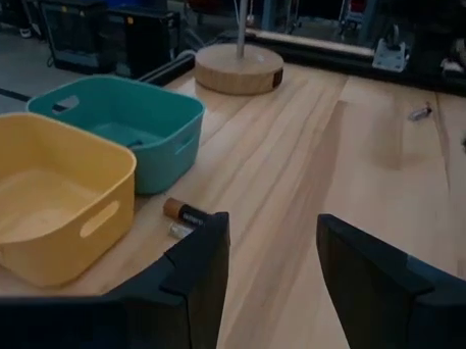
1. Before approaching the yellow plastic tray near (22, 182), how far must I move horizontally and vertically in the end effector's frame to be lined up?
left: 21.1 cm; down: 5.8 cm
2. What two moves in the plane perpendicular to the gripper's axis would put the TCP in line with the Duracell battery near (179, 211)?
left: 6.2 cm; down: 7.1 cm
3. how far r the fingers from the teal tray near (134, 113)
~30.2 cm
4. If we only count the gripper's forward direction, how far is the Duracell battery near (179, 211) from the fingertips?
~14.8 cm
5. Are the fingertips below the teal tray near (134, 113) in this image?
yes
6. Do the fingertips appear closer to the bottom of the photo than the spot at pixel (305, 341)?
no
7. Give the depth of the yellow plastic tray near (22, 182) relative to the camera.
~30.0 cm
